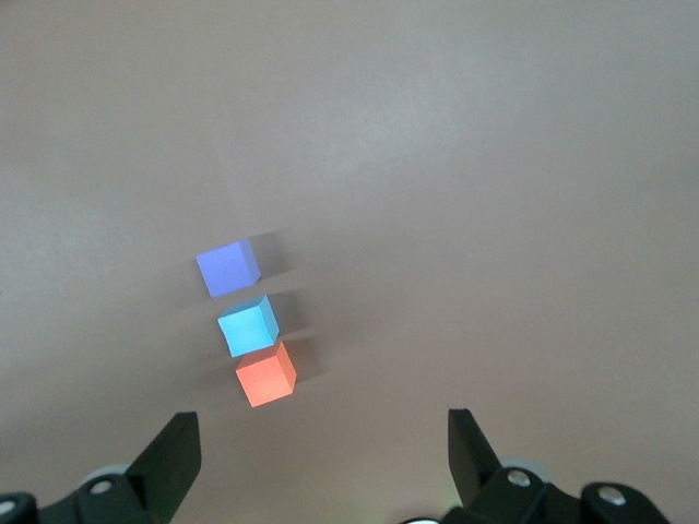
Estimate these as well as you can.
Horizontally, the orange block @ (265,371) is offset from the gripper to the left.
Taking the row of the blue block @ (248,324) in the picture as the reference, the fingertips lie below it.
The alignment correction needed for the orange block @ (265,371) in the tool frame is 105 mm left and 139 mm down.
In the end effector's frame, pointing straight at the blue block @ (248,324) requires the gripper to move down.
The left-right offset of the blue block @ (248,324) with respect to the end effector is 125 mm left.
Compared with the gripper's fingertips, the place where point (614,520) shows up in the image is lower.
